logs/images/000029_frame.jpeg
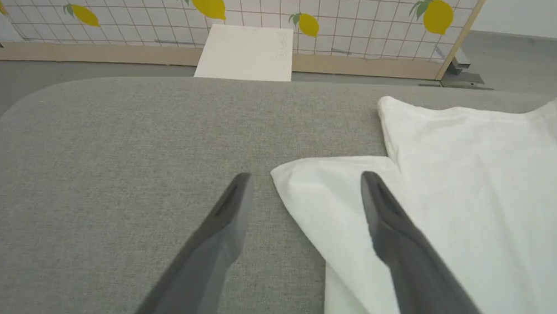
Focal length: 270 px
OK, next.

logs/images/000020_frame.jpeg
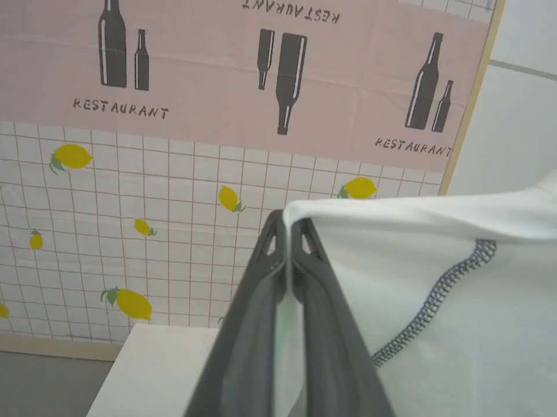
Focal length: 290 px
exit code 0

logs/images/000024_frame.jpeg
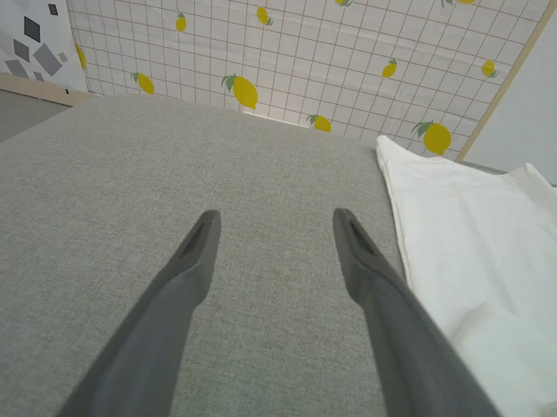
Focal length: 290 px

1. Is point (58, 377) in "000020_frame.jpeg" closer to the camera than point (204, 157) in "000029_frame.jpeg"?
no
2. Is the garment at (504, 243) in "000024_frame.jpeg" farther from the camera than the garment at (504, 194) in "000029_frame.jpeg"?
yes
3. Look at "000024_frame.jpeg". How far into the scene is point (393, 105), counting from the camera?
around 81.5 cm
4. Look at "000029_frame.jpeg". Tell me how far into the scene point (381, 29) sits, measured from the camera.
around 72.5 cm
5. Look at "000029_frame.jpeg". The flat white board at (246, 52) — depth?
around 68.9 cm
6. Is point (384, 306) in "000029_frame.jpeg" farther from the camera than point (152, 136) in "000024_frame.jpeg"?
no
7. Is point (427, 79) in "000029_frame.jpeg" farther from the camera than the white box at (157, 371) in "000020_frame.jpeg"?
yes
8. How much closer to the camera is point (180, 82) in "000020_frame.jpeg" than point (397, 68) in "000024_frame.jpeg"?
23.8 cm
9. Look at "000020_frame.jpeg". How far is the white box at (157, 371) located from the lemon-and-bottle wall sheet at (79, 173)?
around 44.7 cm
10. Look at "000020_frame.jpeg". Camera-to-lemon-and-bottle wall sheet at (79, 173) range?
around 56.2 cm
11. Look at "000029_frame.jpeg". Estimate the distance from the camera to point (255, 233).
around 20.0 cm
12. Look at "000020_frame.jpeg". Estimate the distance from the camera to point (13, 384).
around 66.4 cm
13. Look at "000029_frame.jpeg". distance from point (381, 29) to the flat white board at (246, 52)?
around 36.9 cm
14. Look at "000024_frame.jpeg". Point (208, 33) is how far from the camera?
around 77.6 cm
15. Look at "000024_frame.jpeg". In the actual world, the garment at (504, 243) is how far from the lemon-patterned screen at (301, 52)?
around 70.5 cm
